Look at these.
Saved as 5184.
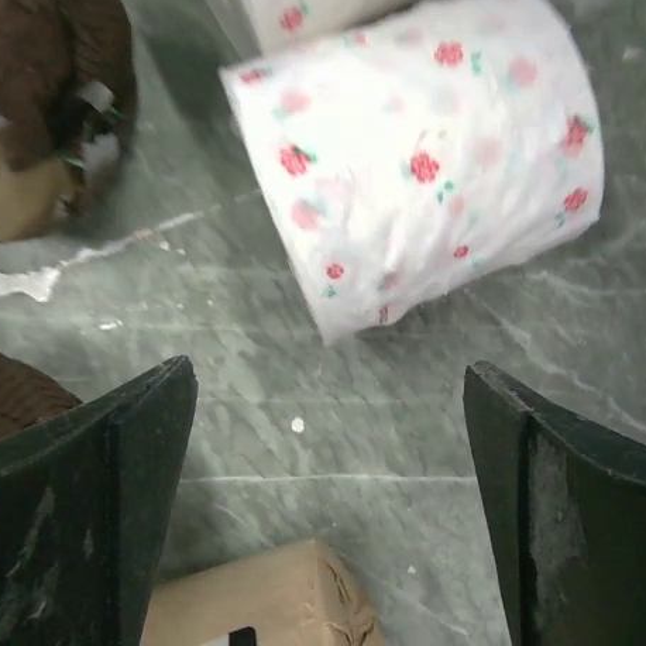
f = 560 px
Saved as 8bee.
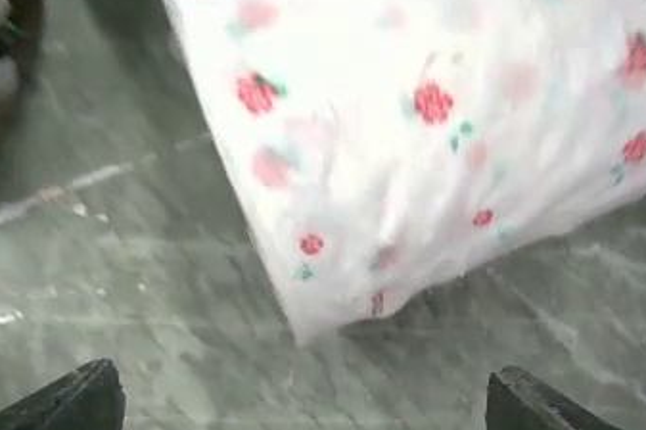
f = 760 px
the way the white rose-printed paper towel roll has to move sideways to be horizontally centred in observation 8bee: left.
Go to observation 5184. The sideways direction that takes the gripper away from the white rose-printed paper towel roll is left.
